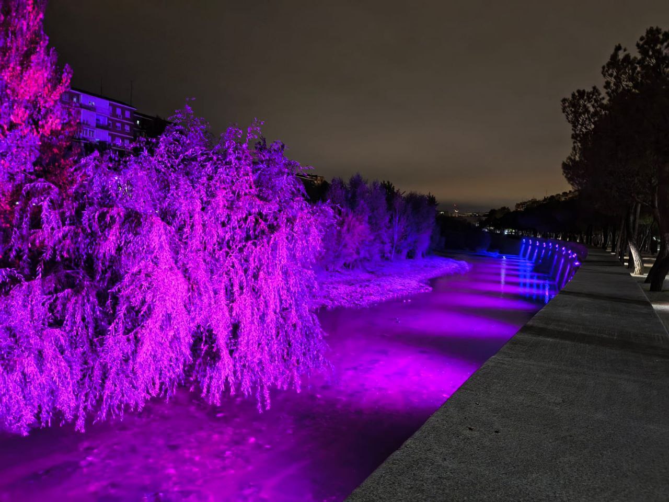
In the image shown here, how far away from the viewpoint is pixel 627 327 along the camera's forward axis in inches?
275

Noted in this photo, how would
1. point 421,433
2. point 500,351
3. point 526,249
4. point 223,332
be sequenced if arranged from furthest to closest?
point 526,249, point 223,332, point 500,351, point 421,433

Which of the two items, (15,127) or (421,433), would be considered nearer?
(421,433)

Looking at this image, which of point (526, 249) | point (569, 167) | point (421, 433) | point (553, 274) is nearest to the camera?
point (421, 433)

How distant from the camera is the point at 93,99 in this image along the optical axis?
59844mm

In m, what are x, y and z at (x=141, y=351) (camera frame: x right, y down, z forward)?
(-2.41, 1.25, 6.00)

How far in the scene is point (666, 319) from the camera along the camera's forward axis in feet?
34.2

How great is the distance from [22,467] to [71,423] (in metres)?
0.88

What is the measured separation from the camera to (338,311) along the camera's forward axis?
55.2 feet

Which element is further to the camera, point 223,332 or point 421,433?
point 223,332

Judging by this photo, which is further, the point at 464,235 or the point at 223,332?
the point at 464,235

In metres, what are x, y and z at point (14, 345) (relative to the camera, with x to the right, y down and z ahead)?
(-3.74, 1.11, 5.61)

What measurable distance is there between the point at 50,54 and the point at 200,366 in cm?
519

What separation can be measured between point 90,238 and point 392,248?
1299 inches

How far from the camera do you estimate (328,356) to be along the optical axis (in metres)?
10.8

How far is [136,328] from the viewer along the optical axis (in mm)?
6020

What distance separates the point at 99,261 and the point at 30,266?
3.08 feet

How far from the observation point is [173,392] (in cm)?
694

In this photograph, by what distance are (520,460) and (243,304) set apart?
14.6 feet

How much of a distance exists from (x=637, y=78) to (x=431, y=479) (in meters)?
17.1

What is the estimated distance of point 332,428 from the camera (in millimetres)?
6941

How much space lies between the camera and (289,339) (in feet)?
23.5

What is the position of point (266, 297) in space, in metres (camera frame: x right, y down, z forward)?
(-0.96, 0.65, 6.77)
